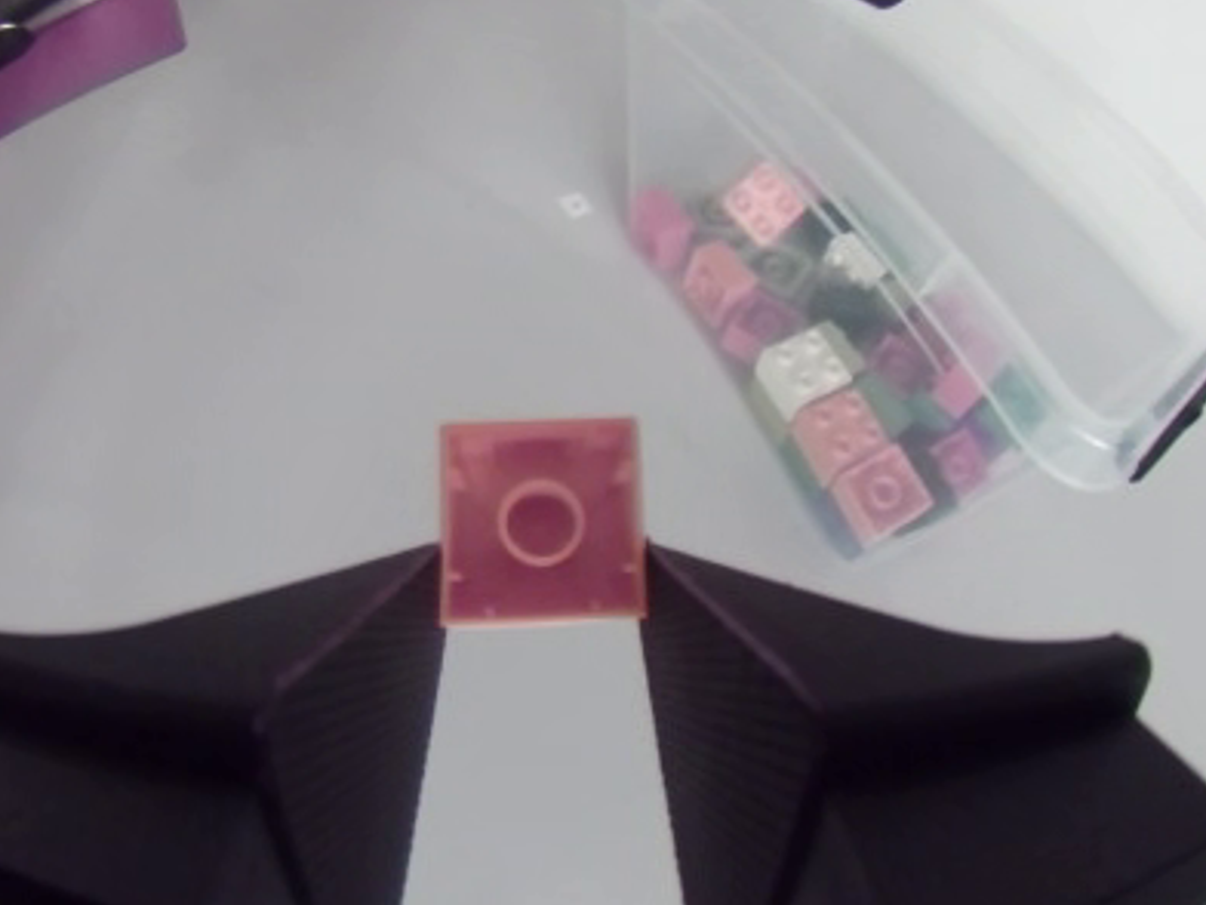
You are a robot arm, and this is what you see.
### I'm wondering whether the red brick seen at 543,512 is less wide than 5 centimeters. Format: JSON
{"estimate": true}

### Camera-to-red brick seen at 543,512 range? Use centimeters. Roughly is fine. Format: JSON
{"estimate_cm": 10}

